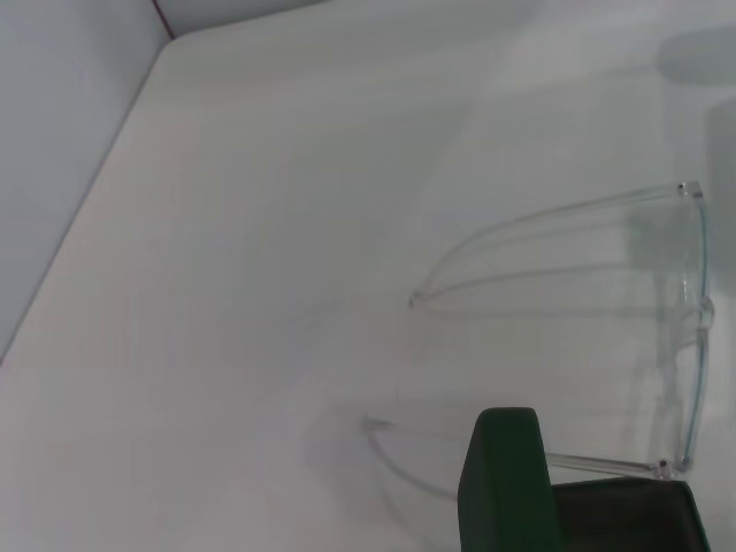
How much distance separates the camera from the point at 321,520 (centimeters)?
31.3 centimeters
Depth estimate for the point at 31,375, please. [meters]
0.425 meters
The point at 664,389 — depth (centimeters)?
30.9 centimeters
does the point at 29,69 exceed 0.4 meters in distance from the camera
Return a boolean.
true
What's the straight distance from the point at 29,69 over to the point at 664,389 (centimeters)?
44.4 centimeters
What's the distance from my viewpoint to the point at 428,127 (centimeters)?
48.0 centimeters
